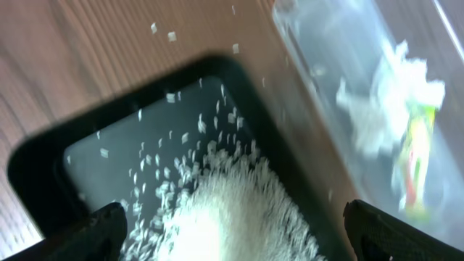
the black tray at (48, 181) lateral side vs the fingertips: left
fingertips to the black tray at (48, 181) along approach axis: 3.3 in
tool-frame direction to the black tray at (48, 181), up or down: down
